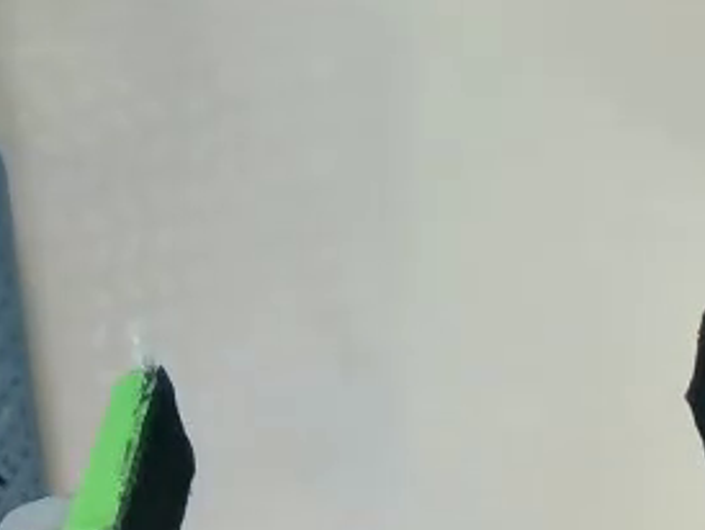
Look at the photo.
### How far off is the spot at pixel column 281, row 397 from whoever took this picture?
37.8 cm

### How far off is the spot at pixel column 50, row 178 from whoever took this picture?
35.1 cm

### How far off is the spot at pixel column 276, row 526 from whoever took this picture?
40.2 cm

### How far off is the spot at pixel column 400, row 353 from whoever took this picture?
36.9 cm

### How far off is the spot at pixel column 688, row 14 from whoever took this picture?
31.7 cm

### How far off is the spot at pixel column 163, row 520 from whoever took this picture?
12.4 cm

### how far away is the spot at pixel column 276, row 526 from the spot at pixel column 163, row 520
28.9 cm

### Estimate the distance from the camera to the spot at pixel column 508, row 333.
36.4 cm

